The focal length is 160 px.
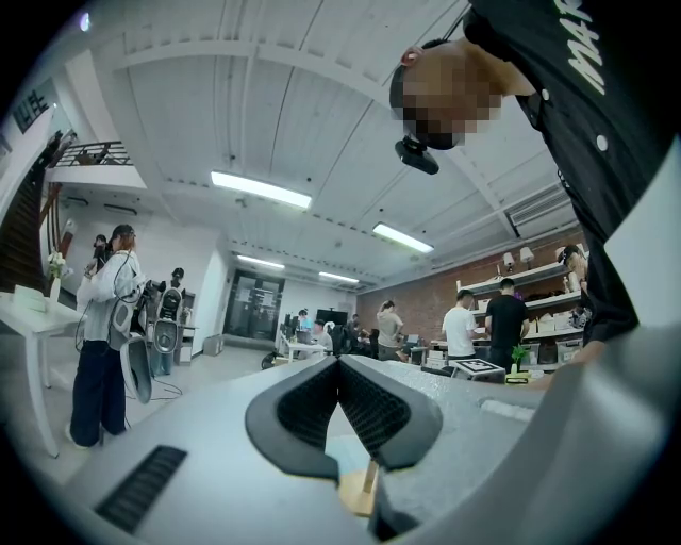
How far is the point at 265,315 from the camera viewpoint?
5.37 m

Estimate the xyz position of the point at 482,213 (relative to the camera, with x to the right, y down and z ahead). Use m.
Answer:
(2.331, -1.000, 2.026)

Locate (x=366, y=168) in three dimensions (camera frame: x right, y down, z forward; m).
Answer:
(0.323, -1.285, 1.734)

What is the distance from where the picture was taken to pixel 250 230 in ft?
10.79

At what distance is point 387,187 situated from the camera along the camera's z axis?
1.98 m

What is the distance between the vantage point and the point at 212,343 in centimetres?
306.0

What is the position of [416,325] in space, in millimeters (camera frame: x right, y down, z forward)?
(2004, 1331, 3875)

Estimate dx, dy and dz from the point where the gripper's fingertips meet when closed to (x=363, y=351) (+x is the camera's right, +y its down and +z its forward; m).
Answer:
(0.633, 2.069, 4.020)

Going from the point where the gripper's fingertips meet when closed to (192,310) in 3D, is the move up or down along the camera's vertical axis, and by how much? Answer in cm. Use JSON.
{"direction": "down", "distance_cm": 64.6}

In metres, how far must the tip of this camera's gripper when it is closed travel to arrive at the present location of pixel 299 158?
2.16

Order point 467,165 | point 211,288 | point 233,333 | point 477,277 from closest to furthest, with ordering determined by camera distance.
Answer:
point 467,165 < point 477,277 < point 211,288 < point 233,333

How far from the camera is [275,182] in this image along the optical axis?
6.574 feet

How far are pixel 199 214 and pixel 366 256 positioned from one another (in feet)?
13.12

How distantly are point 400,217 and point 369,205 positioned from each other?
59.1 centimetres

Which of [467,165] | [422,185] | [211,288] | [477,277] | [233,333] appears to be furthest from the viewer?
[233,333]

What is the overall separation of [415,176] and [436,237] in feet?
5.32

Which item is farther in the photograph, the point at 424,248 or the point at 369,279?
the point at 369,279

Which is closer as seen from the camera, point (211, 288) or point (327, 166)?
point (327, 166)

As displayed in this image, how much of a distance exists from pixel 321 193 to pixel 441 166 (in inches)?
63.52

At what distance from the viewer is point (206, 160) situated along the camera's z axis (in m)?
1.54

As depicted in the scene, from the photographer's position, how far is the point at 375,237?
320.9cm

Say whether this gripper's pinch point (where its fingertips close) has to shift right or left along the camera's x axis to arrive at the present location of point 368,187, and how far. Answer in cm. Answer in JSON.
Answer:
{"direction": "right", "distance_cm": 38.4}

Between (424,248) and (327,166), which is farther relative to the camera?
(424,248)

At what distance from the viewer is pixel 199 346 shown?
8.928 feet

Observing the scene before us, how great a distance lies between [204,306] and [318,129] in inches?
153.58

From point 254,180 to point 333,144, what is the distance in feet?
3.12

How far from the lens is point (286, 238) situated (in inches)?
140.18
